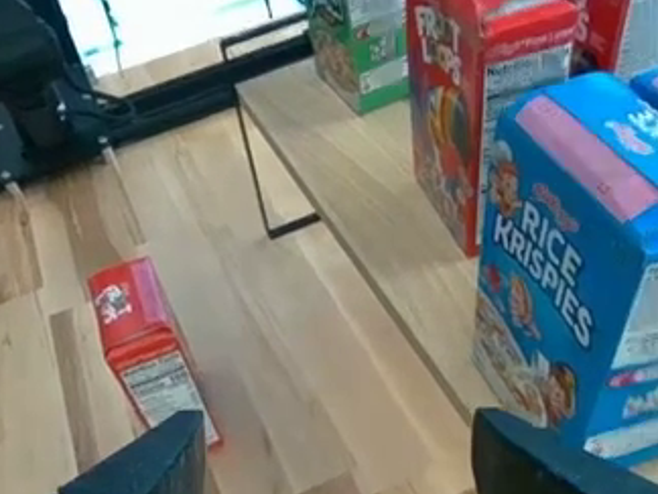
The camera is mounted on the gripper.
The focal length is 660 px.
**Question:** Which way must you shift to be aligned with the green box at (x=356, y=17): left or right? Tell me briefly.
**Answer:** Pretty sure it's right.

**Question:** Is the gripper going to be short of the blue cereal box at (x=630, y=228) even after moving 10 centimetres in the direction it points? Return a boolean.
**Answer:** False

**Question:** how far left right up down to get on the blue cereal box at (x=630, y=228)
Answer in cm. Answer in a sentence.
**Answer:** Move 7.2 centimetres to the right and 2.1 centimetres up to align with the blue cereal box at (x=630, y=228).

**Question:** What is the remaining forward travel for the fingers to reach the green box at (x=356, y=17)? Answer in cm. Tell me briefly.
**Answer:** Roughly 32.1 centimetres ahead of the tips.

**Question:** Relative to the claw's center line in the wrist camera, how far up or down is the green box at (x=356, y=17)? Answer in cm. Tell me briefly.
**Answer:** That's 8.7 centimetres up, gripper frame.

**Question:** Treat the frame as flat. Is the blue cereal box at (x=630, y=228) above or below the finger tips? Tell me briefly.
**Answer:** In the frame, the blue cereal box at (x=630, y=228) is above the finger tips.

